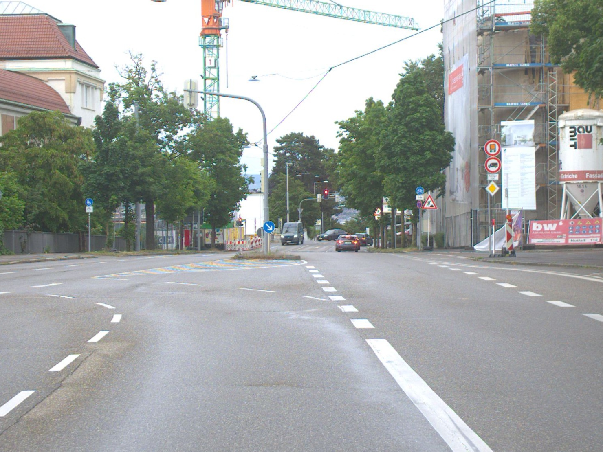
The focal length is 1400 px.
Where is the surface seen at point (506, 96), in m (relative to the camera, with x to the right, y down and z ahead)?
(10.84, -6.80, 73.95)

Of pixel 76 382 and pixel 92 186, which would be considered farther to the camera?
pixel 92 186

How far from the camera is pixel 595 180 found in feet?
218

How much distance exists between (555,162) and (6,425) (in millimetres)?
64163

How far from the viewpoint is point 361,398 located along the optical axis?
454 inches

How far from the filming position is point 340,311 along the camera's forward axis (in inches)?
841

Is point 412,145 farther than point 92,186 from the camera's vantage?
No

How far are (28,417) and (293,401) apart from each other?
6.99 ft

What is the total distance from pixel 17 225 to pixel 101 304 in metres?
39.9

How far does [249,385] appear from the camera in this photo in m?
12.3

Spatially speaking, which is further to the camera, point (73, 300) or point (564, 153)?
point (564, 153)

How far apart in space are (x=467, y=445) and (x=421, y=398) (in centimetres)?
221

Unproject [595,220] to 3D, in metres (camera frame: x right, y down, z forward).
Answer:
(13.96, -0.26, 66.44)

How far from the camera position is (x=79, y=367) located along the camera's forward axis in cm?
1366

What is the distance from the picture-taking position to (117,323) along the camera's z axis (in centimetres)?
1927

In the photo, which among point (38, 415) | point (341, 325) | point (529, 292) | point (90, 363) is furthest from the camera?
point (529, 292)

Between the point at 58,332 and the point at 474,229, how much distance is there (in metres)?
61.4

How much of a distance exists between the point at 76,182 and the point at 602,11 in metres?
37.1

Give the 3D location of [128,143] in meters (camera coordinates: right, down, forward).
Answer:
(-9.10, -4.33, 73.10)

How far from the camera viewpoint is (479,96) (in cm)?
7422

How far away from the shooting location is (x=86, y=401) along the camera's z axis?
11.3 m

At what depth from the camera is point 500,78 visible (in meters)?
75.1

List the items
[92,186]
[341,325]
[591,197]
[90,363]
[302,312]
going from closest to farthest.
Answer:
[90,363] → [341,325] → [302,312] → [591,197] → [92,186]
